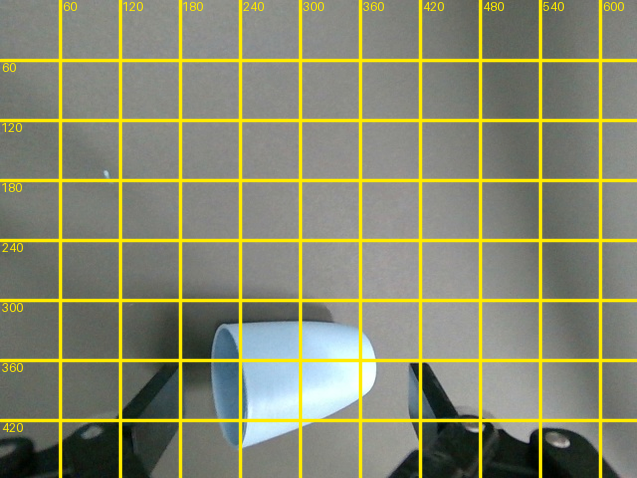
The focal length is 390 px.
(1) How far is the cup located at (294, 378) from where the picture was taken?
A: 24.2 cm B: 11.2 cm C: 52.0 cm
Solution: A: 24.2 cm
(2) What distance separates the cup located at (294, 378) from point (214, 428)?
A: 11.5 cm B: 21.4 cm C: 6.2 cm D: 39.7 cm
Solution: A: 11.5 cm
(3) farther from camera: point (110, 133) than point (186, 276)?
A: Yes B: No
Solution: B: No
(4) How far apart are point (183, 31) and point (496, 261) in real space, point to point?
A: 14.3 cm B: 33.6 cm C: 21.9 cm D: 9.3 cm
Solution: B: 33.6 cm
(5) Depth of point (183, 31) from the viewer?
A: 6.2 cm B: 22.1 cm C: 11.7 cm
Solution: B: 22.1 cm
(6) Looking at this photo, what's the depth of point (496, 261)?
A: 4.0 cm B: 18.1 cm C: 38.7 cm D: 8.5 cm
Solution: C: 38.7 cm
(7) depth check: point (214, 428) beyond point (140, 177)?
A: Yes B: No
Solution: A: Yes
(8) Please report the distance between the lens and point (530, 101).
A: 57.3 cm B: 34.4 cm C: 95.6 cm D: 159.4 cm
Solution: B: 34.4 cm
